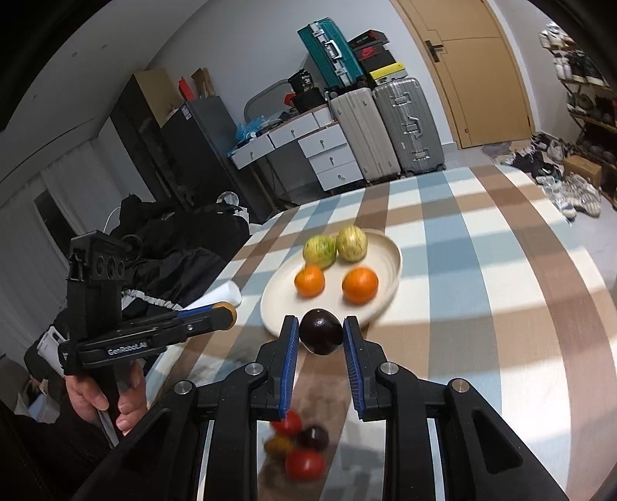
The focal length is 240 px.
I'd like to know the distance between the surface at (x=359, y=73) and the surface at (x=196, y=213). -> 145.5 centimeters
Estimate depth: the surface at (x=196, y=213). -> 82.8 centimeters
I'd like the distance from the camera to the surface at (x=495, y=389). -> 12.7 centimeters
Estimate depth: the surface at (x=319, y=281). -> 30.6 centimeters
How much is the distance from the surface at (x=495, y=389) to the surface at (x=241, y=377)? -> 18.2 centimeters
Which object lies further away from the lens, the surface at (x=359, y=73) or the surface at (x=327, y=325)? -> the surface at (x=359, y=73)
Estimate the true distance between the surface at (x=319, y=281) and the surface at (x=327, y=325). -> 19.2 centimeters
